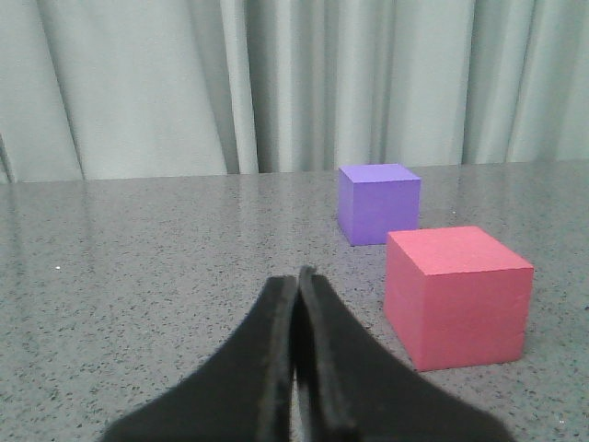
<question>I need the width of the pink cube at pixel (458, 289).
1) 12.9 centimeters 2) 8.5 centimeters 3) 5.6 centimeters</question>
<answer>2</answer>
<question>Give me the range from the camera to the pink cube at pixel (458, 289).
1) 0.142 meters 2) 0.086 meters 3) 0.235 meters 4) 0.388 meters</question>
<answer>3</answer>
